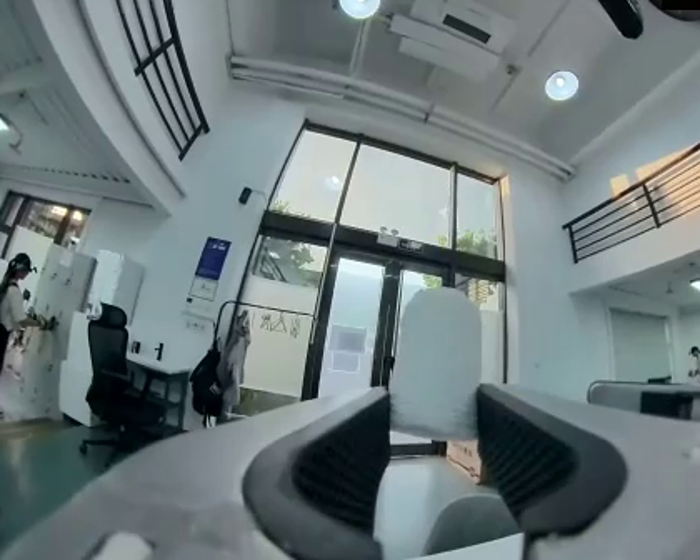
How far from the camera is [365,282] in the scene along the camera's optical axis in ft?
9.952

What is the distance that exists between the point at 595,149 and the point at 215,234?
568.7 cm

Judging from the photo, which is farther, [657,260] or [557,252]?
[557,252]

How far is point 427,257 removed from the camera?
3.101 m

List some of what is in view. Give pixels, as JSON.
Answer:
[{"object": "container", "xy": [434, 362]}]

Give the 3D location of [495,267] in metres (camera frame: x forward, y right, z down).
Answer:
(3.166, 2.055, -0.159)

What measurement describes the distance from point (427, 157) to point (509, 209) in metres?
1.561

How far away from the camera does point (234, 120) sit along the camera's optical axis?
3102 mm

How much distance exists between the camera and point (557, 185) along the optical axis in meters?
3.374

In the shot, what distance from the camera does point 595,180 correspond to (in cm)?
254.2

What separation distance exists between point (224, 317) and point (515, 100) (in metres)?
5.423

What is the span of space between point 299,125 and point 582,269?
186.82 inches

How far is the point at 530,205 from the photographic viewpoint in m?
3.217

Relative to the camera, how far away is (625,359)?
260.2cm

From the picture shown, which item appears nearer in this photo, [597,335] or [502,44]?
[502,44]

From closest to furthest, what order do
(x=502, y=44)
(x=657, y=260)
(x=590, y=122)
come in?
(x=657, y=260), (x=502, y=44), (x=590, y=122)

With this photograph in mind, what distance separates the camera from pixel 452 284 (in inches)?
120.76

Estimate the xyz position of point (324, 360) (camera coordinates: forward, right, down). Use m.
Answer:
(2.783, -0.299, 0.878)
